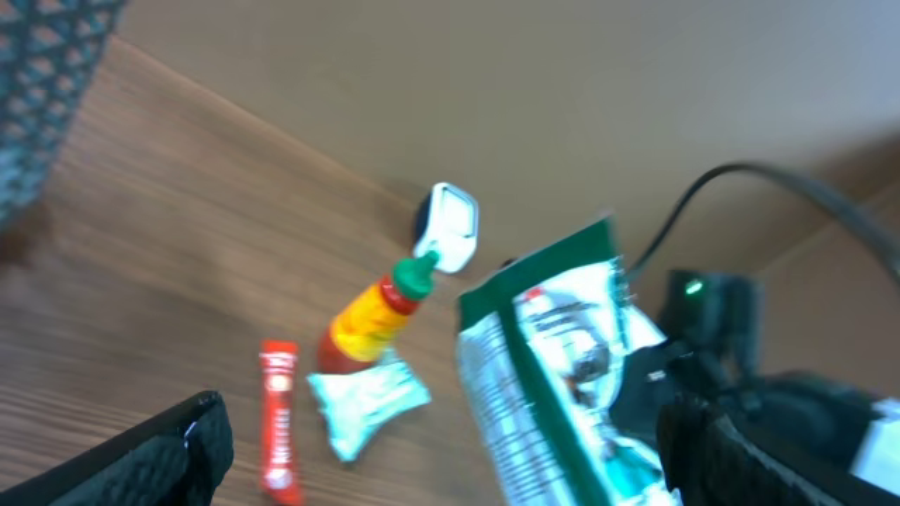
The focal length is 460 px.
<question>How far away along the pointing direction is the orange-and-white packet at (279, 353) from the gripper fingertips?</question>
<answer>about 0.285 metres</answer>
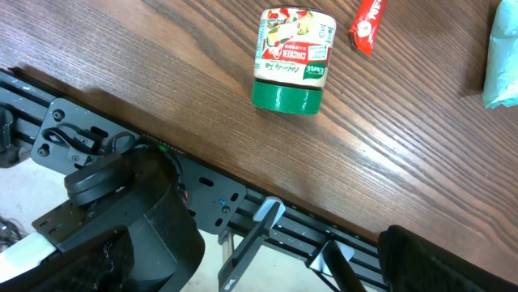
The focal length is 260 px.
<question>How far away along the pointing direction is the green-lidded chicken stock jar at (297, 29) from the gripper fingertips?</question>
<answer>about 0.156 metres</answer>
